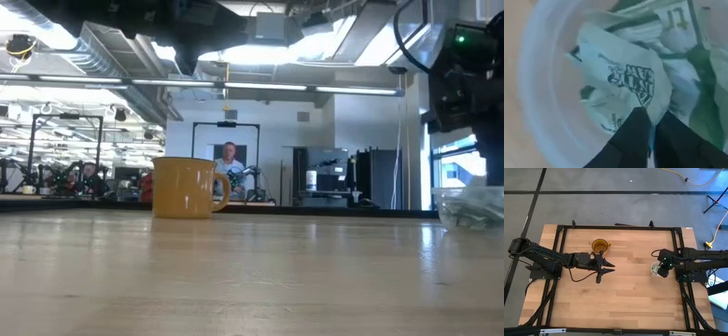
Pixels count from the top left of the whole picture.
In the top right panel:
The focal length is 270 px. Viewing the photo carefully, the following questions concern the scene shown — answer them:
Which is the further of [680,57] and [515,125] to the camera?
[515,125]

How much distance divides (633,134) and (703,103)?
0.165ft

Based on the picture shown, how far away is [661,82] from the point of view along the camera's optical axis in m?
0.111

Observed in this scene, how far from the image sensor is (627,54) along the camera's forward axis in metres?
0.114

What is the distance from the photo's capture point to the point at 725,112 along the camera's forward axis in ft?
0.383

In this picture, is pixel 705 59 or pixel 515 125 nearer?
pixel 705 59

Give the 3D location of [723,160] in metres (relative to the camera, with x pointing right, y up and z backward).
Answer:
(0.025, -0.018, -0.063)

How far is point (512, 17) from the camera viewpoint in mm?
170

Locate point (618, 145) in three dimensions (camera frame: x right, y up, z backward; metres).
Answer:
(0.001, -0.016, -0.071)

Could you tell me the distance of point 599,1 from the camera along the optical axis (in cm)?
14.7

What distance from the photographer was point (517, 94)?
0.587 feet

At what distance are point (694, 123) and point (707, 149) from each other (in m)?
0.049

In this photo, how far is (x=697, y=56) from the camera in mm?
114

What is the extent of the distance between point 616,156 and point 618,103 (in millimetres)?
53

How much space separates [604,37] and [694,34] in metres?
0.039

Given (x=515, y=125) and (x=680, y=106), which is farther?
(x=515, y=125)

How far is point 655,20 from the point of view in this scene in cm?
11.8
